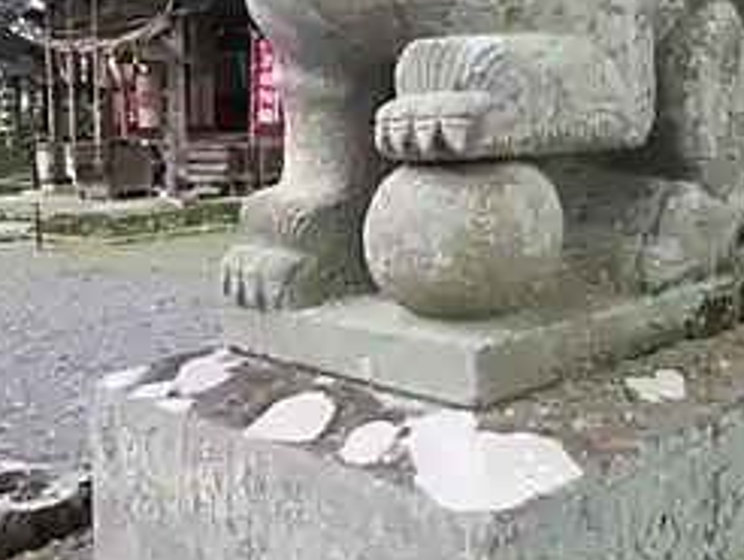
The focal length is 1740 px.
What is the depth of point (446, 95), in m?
1.744
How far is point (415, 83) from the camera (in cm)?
178.5
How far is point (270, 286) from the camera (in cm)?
192.3
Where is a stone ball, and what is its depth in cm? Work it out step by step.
Position in the image: (464, 237)
Endpoints: (364, 243), (561, 231)
Apparent span = sqrt((561 - 364)**2 + (243 - 231)**2) = 197 px
True span ~ 19.6 cm
Distance = focal length * true span / apparent span = 1740 * 19.6 / 197 = 173.1 cm
